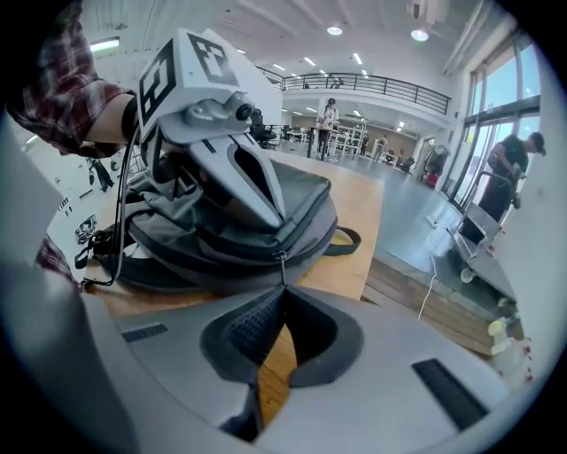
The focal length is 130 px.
Which is nearer to us in this shot, point x=335, y=258 or point x=261, y=162?
Answer:
point x=261, y=162
In this picture, how far from the camera is point x=204, y=293?
Answer:
0.140 m
Is point x=342, y=237 less than 0.1 m away from where the picture was taken?
Answer:
nope
Report the depth value at point x=373, y=206.
Answer:
0.358 m
Taking 0.3 m as the threshold, is point x=338, y=254 beyond it from the camera?
Answer:
nope
depth of point x=190, y=132
Answer:
0.083 m
Between point x=204, y=293 and point x=335, y=258, how far is it?
Answer:
0.192 m
